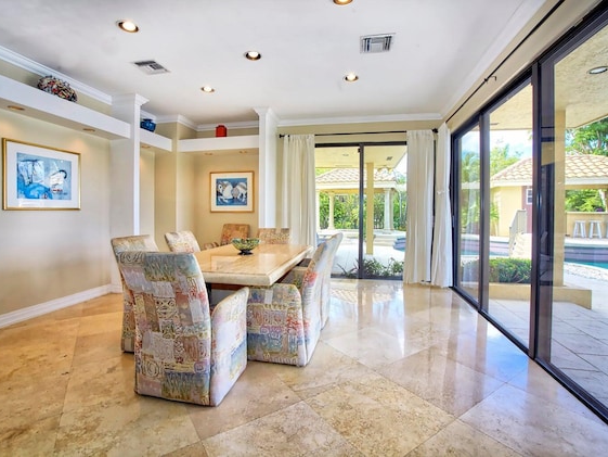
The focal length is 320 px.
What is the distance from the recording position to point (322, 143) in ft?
17.0

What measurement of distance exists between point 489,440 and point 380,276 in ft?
12.2

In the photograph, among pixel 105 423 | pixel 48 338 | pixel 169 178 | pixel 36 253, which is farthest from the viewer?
pixel 169 178

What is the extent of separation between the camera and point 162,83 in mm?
3672

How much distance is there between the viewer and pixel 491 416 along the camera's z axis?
1768mm

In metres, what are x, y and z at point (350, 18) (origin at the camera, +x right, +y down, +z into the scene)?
(0.36, -1.62, 2.49)

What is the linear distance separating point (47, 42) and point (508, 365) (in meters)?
4.60

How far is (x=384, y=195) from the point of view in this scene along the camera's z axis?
5214 millimetres

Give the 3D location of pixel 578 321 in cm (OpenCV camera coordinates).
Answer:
(180, 61, 215)

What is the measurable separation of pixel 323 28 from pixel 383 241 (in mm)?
3403

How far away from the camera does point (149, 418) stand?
1706 millimetres

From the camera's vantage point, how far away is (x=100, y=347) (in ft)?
8.47

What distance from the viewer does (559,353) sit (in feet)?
7.41

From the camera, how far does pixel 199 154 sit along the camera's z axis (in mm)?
5357

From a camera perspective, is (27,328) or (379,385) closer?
(379,385)

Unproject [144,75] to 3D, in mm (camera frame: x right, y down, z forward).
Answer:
(-1732, -1658, 3457)

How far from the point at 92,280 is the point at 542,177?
15.9 ft

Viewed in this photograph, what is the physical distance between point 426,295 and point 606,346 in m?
2.33

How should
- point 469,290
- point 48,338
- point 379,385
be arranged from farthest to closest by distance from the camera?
point 469,290, point 48,338, point 379,385

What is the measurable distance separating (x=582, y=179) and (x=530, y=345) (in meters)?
1.28

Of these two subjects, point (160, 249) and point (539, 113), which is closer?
point (539, 113)

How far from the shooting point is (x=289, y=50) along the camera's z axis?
2.95 m

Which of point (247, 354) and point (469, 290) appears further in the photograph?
point (469, 290)
